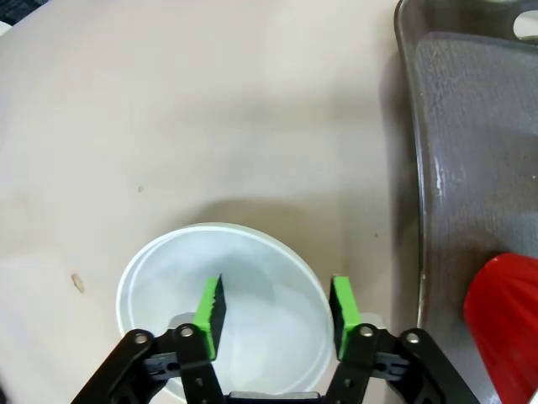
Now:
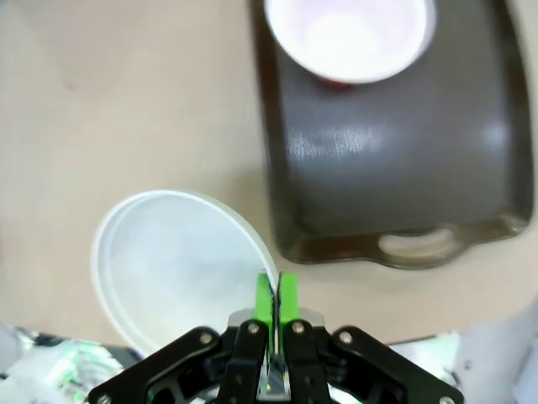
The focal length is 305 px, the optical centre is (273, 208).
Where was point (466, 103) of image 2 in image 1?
out of view
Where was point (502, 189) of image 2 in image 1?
out of view
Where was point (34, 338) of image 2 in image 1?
out of view
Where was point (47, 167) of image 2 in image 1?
[68, 367]
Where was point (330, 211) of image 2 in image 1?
out of view
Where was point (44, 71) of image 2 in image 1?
[29, 237]
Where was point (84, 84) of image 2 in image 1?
[103, 288]
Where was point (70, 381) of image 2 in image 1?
out of view
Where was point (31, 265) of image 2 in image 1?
out of view
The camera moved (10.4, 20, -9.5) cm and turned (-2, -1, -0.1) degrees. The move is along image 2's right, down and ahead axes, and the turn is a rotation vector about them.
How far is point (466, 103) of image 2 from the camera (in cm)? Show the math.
Same point in image 1: out of view, so can't triangulate
Estimated depth ≈ 25.5 cm
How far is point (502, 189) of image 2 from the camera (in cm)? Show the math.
Same point in image 1: out of view, so can't triangulate
Estimated depth ≈ 26.9 cm
